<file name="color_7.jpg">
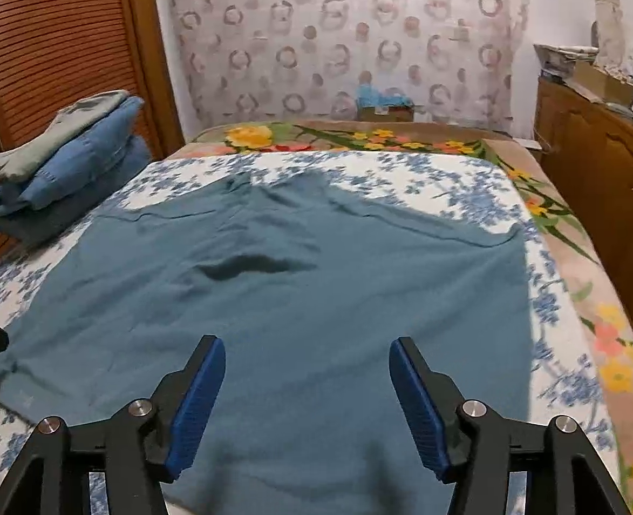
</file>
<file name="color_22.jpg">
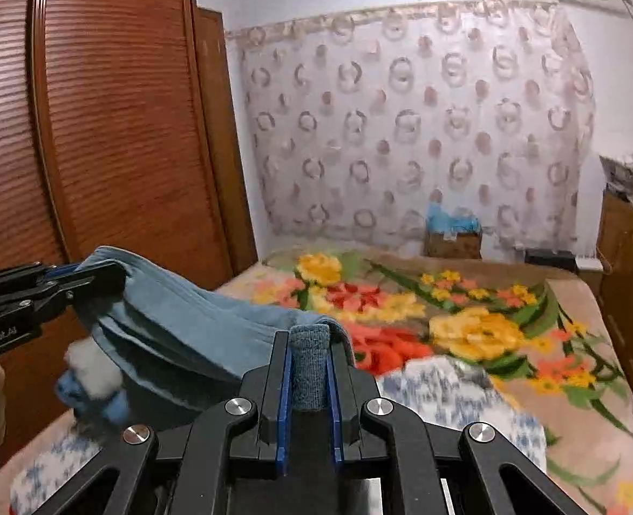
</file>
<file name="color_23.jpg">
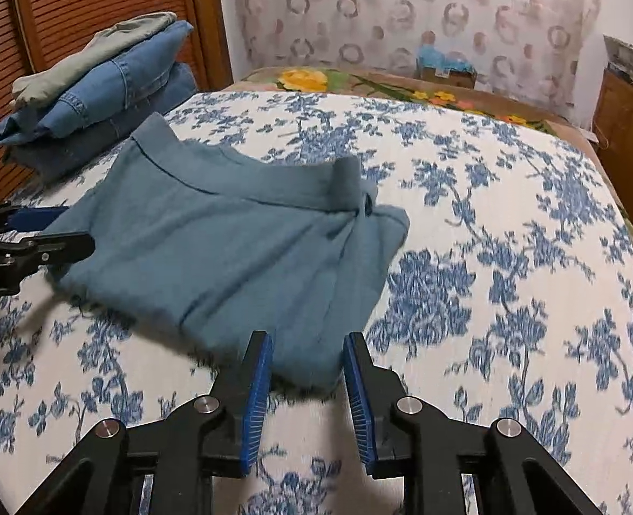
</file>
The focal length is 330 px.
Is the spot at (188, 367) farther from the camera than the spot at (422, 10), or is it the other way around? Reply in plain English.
The farther one is the spot at (422, 10).

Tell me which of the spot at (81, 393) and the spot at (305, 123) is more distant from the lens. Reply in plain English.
The spot at (305, 123), by depth.

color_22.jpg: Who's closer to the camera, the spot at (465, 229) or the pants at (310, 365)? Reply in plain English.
Going with the pants at (310, 365).

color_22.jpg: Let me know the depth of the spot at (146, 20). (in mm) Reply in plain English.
Roughly 980 mm from the viewpoint.

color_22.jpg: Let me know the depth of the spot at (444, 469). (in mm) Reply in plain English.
That's 71 mm.

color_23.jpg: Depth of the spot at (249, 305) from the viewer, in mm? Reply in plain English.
Somewhere near 170 mm.

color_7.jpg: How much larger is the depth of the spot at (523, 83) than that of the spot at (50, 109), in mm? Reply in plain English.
My estimate is 1018 mm.

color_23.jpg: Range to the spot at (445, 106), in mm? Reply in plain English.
It's about 1111 mm away.

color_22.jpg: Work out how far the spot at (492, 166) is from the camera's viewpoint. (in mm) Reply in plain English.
The spot at (492, 166) sits about 1993 mm away.

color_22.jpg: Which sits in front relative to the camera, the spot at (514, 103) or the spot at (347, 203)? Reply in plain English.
The spot at (514, 103) is closest.

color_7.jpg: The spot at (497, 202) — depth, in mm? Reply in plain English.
It's roughly 403 mm from the lens.

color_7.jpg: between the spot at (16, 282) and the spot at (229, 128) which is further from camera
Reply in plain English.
The spot at (229, 128) is the more distant one.

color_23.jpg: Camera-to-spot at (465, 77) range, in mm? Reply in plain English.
The depth is 1637 mm.

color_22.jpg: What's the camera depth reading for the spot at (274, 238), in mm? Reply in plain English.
The spot at (274, 238) sits about 2843 mm away.

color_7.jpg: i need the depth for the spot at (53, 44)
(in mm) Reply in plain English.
Around 738 mm.

